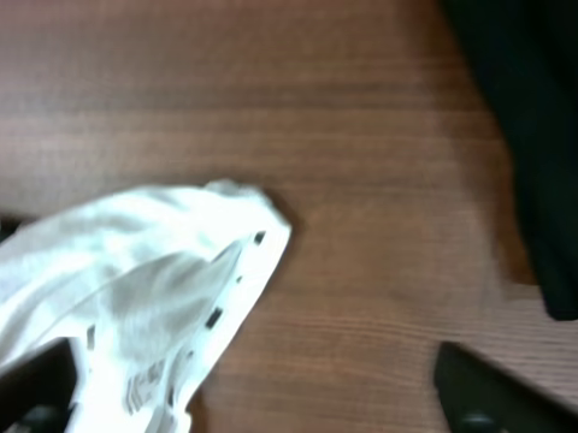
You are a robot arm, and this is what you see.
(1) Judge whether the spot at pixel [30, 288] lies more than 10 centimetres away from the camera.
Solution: Yep.
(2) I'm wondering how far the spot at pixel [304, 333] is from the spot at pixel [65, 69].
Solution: Around 20.3 centimetres.
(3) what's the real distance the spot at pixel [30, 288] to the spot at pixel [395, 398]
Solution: Around 20.8 centimetres.
